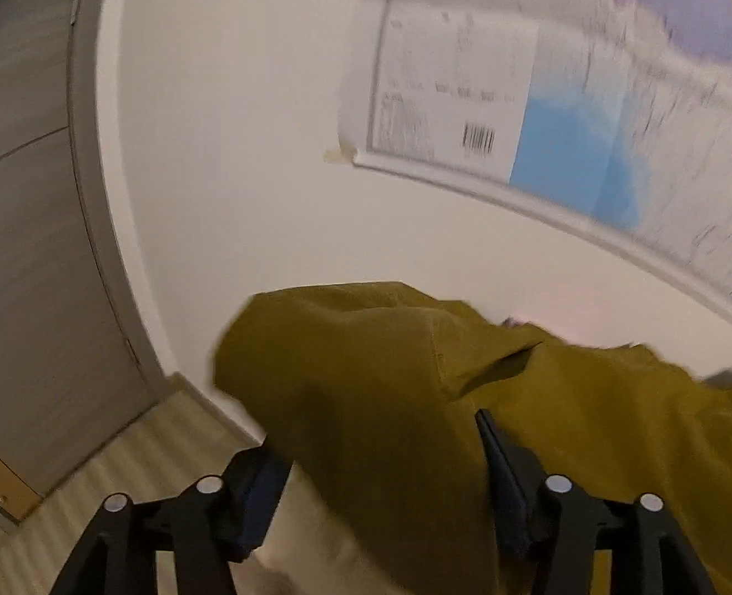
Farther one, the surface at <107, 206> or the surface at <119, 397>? the surface at <119, 397>
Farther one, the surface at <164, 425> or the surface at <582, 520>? the surface at <164, 425>
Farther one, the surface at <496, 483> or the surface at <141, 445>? the surface at <141, 445>
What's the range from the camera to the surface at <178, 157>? around 50.7 centimeters
